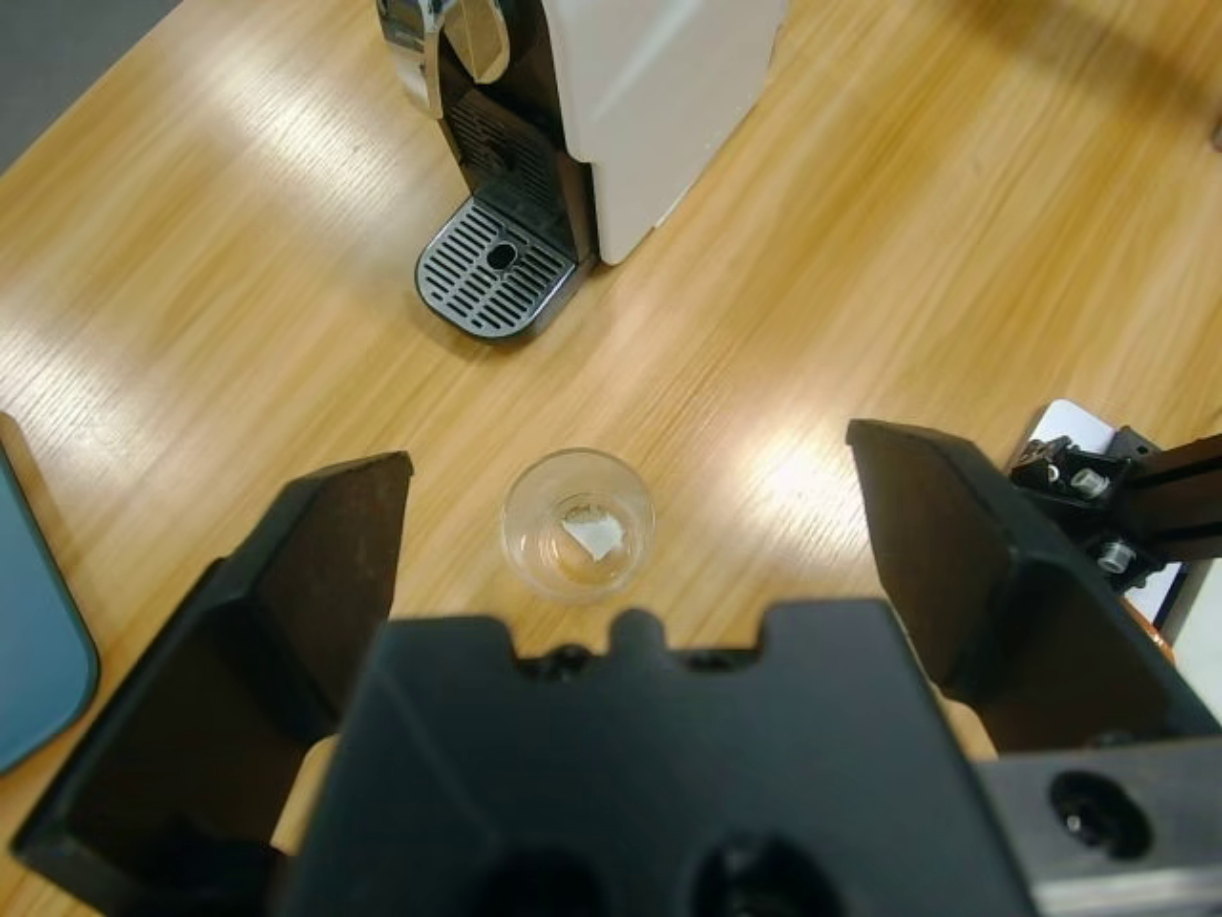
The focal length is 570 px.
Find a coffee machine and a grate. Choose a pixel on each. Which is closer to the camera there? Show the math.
Coffee machine: pixel (583, 113), depth ≈ 23.9 cm
Grate: pixel (489, 276), depth ≈ 34.2 cm
Depths: 23.9 < 34.2
Answer: coffee machine
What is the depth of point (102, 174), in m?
0.39
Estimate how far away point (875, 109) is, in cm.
39.3
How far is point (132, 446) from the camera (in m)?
0.35
